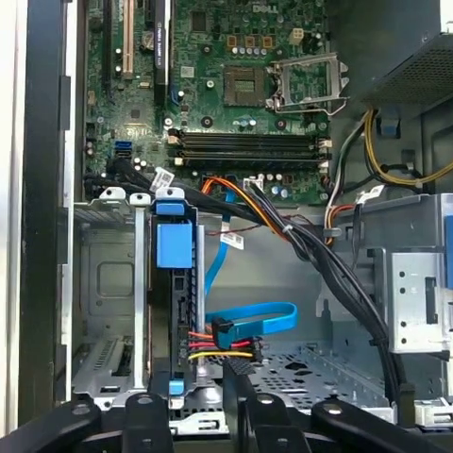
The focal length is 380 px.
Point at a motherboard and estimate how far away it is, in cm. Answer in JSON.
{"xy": [212, 87], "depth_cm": 37.4}
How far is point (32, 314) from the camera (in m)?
0.200
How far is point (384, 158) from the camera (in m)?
0.392
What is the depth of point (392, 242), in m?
0.280
